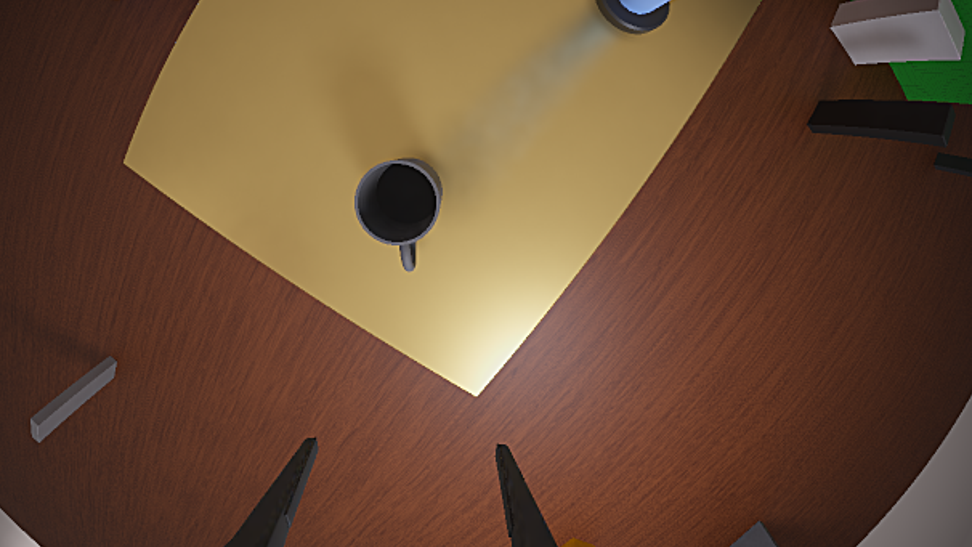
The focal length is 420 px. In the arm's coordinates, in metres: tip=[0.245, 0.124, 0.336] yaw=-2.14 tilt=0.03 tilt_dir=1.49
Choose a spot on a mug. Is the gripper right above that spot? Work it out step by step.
Mug: at (400, 204)
Where the gripper would land: (437, 236)
Gap right in the picture ≈ -0.042 m
Gap up in the picture ≈ 0.036 m
Picture right, in the arm's axes = (cos(yaw), sin(yaw)) = (cos(-2.14), sin(-2.14)) = (-0.539, -0.842)
Picture up, in the arm's axes = (-sin(yaw), cos(yaw)) = (0.842, -0.539)
Move = gap right × picture right + gap up × picture up = -0.042 × (-0.539, -0.842) + 0.036 × (0.842, -0.539) = (0.053, 0.016) m
Goal = tip + move = (0.245, 0.124) + (0.053, 0.016) = (0.298, 0.140) m
Length of the move = √(0.053² + 0.016²) = 0.055 m
Lined up (within 0.02 m)? 0.055 ≥ 0.02, so no
